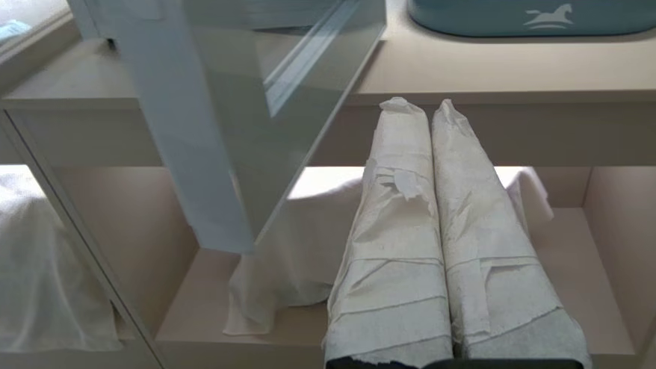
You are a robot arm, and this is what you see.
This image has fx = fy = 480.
Between the spot at pixel (x=226, y=48) and the spot at pixel (x=87, y=3), the nearer to the camera turns out to be the spot at pixel (x=226, y=48).
The distance between the lens and the spot at pixel (x=389, y=29) is six hundred twelve millimetres.
Between the spot at pixel (x=558, y=66) and the spot at pixel (x=18, y=287), the one closer to the camera is the spot at pixel (x=558, y=66).
Given the spot at pixel (x=102, y=152) and the spot at pixel (x=86, y=201), the farther one from the lens is the spot at pixel (x=86, y=201).
distance from the spot at pixel (x=226, y=48) to the spot at pixel (x=558, y=66) is roughly three hundred ninety-two millimetres
Going straight from the spot at pixel (x=102, y=152) to the spot at pixel (x=87, y=3) covers one hundred eighty-six millimetres.
